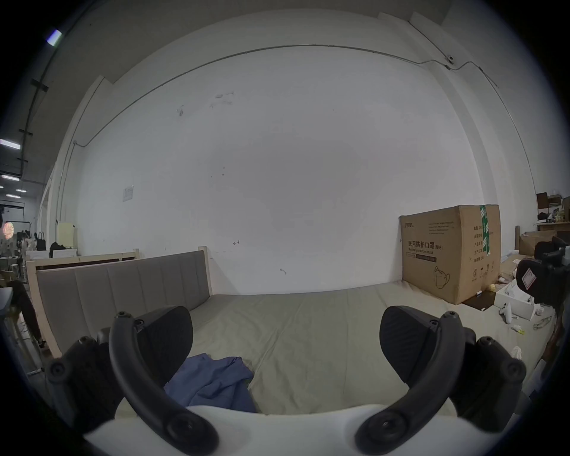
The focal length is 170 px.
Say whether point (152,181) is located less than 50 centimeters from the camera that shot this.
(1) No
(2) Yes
1

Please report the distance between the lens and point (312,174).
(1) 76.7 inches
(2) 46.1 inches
2

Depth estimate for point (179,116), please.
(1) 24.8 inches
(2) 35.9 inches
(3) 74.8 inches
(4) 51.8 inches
4

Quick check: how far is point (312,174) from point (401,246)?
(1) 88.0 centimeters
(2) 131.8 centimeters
1

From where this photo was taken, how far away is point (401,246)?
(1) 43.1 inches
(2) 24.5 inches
1

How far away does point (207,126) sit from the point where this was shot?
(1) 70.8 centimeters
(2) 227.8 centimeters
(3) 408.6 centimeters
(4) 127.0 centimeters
4

